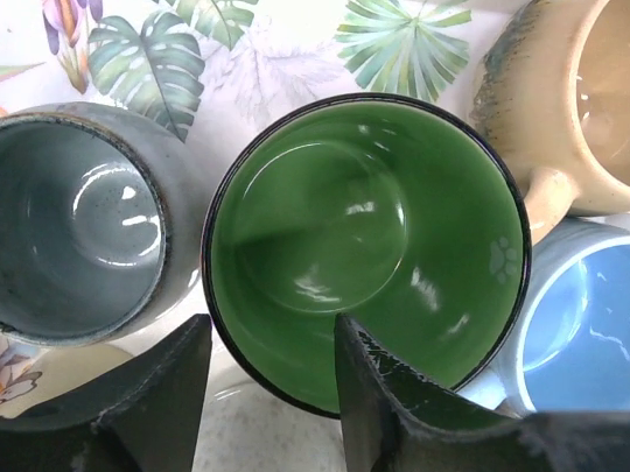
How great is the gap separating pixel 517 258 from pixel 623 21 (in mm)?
126

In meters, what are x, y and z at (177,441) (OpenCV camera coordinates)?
(-0.031, 0.047, 0.101)

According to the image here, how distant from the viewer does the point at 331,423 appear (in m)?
0.214

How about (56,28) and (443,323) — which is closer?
(443,323)

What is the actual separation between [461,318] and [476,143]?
0.202ft

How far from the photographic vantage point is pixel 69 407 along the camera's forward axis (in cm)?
7.2

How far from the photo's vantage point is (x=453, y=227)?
0.175 metres

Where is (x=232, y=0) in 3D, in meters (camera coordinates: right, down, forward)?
(-0.041, -0.118, 0.227)

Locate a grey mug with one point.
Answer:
[48,225]

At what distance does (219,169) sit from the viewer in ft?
0.772

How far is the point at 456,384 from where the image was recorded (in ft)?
0.480

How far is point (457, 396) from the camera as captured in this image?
81mm

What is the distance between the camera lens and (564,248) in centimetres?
18.0

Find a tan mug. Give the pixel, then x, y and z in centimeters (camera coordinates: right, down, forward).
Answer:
[607,92], at (14.4, -7.1, 22.9)

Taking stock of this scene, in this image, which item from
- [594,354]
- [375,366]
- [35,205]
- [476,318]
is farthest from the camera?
[594,354]

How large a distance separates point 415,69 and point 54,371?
0.235m

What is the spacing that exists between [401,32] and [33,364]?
257 millimetres

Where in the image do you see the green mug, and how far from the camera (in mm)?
(368, 237), 237 mm

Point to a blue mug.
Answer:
(601, 325)

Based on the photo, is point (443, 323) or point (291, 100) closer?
point (443, 323)

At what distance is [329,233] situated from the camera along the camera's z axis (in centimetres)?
23.7
